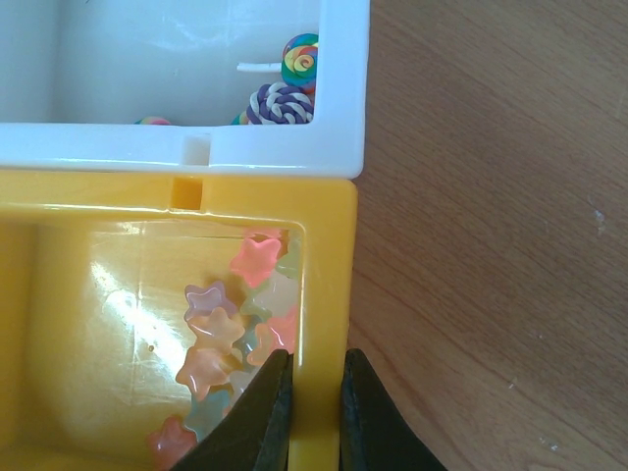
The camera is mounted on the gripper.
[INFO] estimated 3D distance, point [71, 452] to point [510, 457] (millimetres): 179
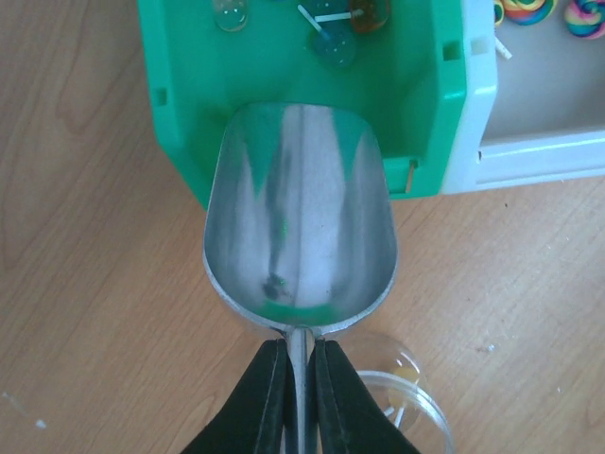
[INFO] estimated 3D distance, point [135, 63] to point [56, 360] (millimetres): 208
